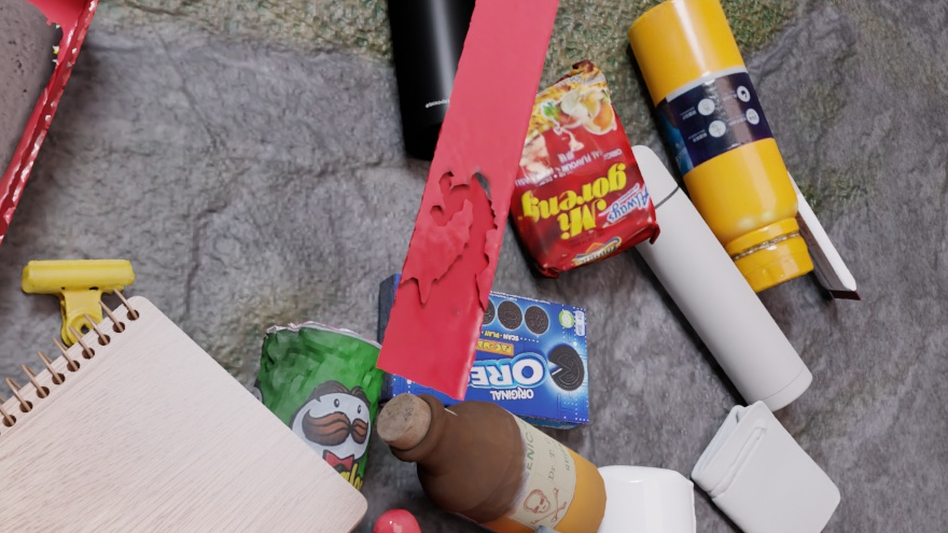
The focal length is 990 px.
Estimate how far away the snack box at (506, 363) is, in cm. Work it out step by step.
Edge pixels: (376, 334), (587, 371)
Physical span across the view ≈ 13.9 cm
Span in pixels = √((587 − 376)² + (371 − 334)²) = 214 px
Distance = focal length × physical span / span in pixels = 990 × 13.9 / 214 = 64.3 cm
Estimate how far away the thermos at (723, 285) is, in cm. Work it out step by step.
Edge pixels: (633, 151), (803, 394)
Physical span across the view ≈ 22.4 cm
Span in pixels = √((803 − 633)² + (394 − 151)²) = 297 px
Distance = focal length × physical span / span in pixels = 990 × 22.4 / 297 = 74.7 cm
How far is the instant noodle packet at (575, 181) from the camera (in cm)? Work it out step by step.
Edge pixels: (541, 90), (605, 257)
Physical span across the view ≈ 12.5 cm
Span in pixels = √((605 − 541)² + (257 − 90)²) = 179 px
Distance = focal length × physical span / span in pixels = 990 × 12.5 / 179 = 69.1 cm
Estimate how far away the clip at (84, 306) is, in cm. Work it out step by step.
Edge pixels: (21, 281), (134, 281)
Physical span across the view ≈ 5.9 cm
Span in pixels = 134 − 21 = 113 px
Distance = focal length × physical span / span in pixels = 990 × 5.9 / 113 = 51.7 cm
